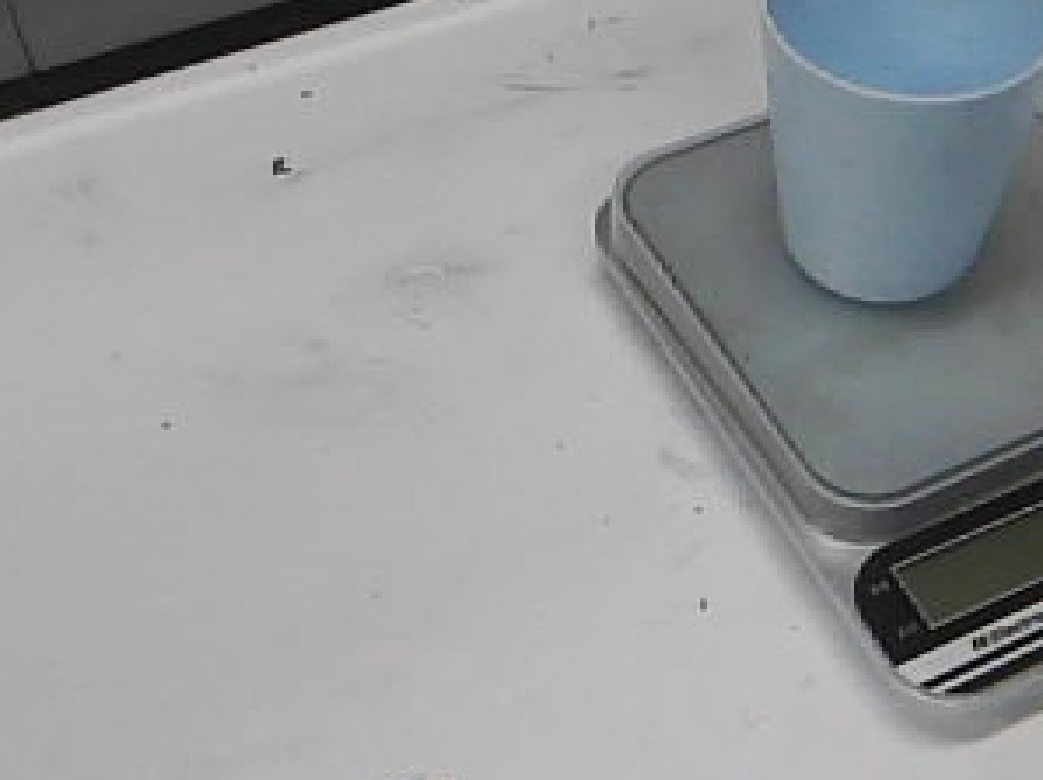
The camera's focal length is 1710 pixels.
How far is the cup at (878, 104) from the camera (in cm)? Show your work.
Real size ≈ 6.6 cm
Edges: (771, 104), (1037, 104)
Size in pixels = 1037 − 771 = 266 px
Depth = focal length × real size ÷ size in pixels = 1710 × 6.6 ÷ 266 = 42.4 cm
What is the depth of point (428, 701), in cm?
44.0
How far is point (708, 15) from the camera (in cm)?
61.0
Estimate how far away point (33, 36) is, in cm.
55.6
